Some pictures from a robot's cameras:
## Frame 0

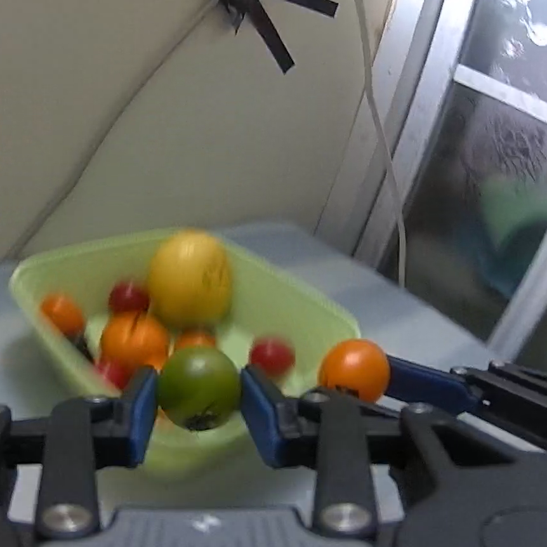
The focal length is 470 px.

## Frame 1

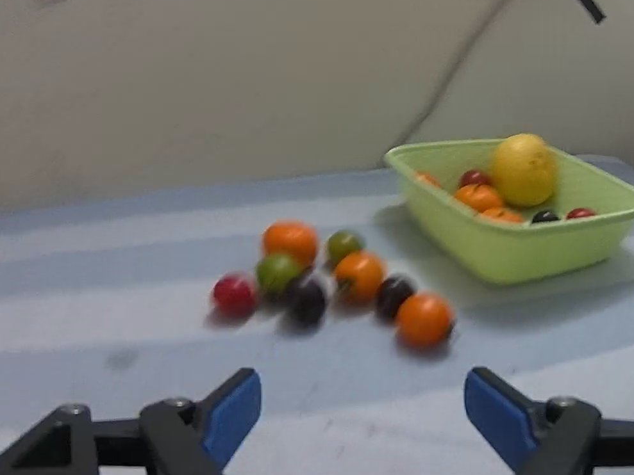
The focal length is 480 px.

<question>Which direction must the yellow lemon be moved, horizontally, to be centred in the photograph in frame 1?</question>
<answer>Left</answer>
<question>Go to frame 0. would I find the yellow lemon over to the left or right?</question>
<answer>Left</answer>
